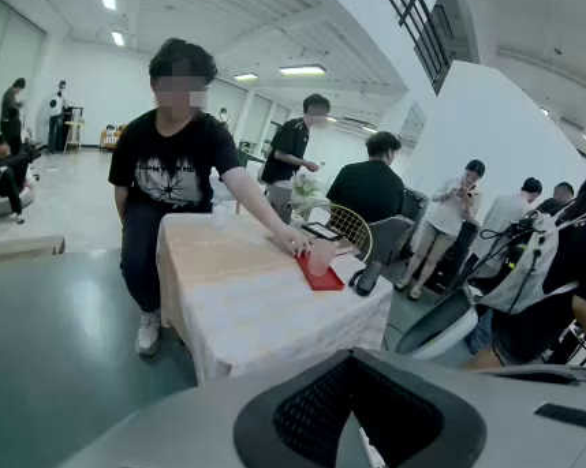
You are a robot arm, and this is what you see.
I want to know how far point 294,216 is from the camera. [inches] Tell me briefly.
About 39 inches.
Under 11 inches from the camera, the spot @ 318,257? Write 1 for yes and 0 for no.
0
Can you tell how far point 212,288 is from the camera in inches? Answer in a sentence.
I'd estimate 18 inches.
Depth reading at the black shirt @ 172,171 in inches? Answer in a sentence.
The camera is 30 inches from the black shirt @ 172,171.
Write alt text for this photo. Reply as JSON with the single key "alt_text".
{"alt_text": "A person in a black T-shirt reaches across a cloth-covered table in a large white room, with other people in the background."}
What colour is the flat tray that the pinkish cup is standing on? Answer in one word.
Red
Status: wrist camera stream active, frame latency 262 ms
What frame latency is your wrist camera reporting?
The wrist camera is reporting a frame latency of 262 ms.
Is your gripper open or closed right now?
Partly open
